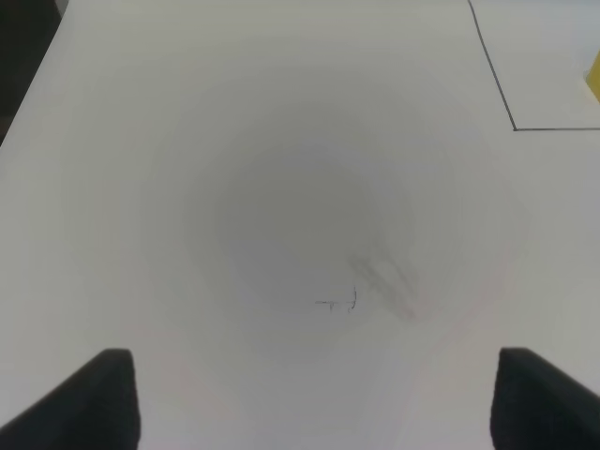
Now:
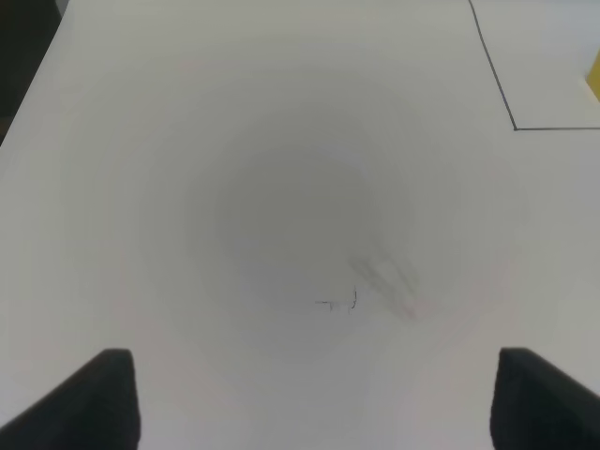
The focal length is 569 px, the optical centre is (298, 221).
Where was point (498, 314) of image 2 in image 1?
[497, 314]
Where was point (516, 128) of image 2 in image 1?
[515, 129]
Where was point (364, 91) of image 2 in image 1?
[364, 92]
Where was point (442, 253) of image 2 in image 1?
[442, 253]
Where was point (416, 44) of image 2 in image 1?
[416, 45]
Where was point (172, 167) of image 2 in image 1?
[171, 167]
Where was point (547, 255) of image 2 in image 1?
[547, 255]
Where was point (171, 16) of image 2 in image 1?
[171, 16]
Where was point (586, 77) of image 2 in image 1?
[585, 77]
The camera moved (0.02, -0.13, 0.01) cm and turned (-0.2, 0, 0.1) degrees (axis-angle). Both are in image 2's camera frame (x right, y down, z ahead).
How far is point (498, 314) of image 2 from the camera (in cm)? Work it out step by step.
Same point in image 1: (497, 314)
Lens distortion: small
With the camera's turn undone = (497, 314) rotated by (0.2, 0, -0.1) degrees = (497, 312)
Parallax in y = 312 - 314 = -2 px, too small to triangulate
Depth ≈ 39.8 cm
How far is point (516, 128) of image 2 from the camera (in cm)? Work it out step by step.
Same point in image 1: (515, 129)
Lens distortion: small
With the camera's turn undone = (515, 129) rotated by (0.2, 0, -0.1) degrees = (515, 127)
Parallax in x = 515 - 516 = -1 px, too small to triangulate
Depth ≈ 51.1 cm
